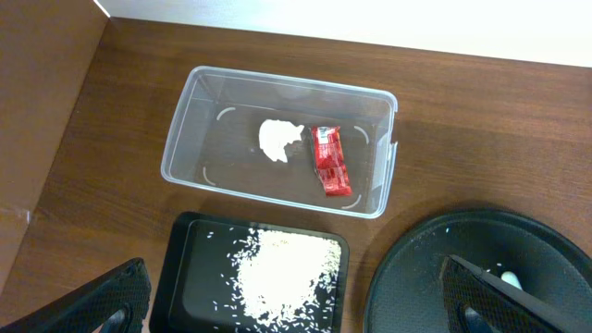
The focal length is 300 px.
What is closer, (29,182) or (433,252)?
(433,252)

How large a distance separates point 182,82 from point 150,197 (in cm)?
22.5

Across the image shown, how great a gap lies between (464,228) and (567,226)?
16.0 cm

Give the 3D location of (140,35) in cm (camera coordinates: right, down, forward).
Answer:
(-32.4, -27.0, 61.3)

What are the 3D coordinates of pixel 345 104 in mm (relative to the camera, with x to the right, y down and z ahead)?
(77, -99, 483)

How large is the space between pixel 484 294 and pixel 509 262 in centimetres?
48.3

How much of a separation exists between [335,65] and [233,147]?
0.245 meters

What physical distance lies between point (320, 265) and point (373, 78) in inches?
13.55

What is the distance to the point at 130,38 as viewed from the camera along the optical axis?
61.3cm

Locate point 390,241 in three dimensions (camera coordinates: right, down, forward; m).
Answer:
(0.148, 0.119, 0.474)

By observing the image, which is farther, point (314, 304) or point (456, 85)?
point (456, 85)

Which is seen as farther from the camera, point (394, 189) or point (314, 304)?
point (394, 189)

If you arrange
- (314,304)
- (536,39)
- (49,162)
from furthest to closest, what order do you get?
1. (49,162)
2. (536,39)
3. (314,304)

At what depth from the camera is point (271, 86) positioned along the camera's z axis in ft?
1.560

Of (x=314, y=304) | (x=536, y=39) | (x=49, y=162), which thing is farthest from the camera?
(x=49, y=162)

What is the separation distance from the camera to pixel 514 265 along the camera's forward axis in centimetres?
45.1

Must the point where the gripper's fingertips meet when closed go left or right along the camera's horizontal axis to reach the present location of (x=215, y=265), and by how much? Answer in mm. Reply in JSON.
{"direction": "left", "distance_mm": 129}

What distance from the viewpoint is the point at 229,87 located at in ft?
1.639

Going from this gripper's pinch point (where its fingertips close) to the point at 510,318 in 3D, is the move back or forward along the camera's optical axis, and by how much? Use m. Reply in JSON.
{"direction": "back", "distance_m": 0.030}

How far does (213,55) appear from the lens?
23.17 inches

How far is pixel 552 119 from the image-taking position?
51.3 centimetres

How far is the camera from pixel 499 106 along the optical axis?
0.525 meters

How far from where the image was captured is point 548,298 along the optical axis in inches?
17.22

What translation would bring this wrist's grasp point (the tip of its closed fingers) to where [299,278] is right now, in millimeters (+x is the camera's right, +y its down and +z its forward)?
(4, 139, 368)

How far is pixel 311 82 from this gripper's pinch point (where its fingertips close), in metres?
0.383

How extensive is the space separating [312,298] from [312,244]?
7.9 centimetres

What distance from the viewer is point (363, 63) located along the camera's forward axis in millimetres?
563
